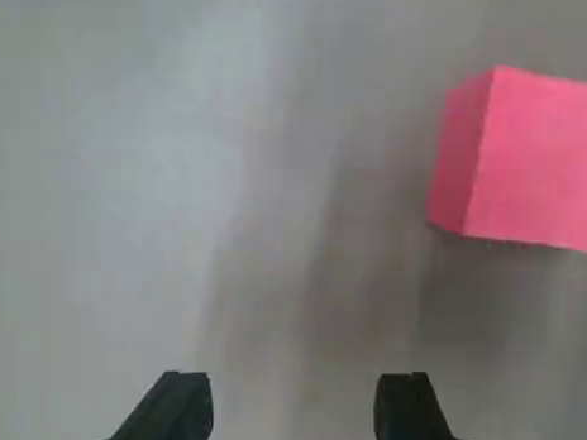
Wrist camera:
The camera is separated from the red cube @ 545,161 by 16 centimetres.
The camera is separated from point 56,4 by 22 centimetres.
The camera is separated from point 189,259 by 23 centimetres.
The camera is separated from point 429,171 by 22 centimetres.
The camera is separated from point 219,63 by 22 centimetres.
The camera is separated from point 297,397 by 24 centimetres.
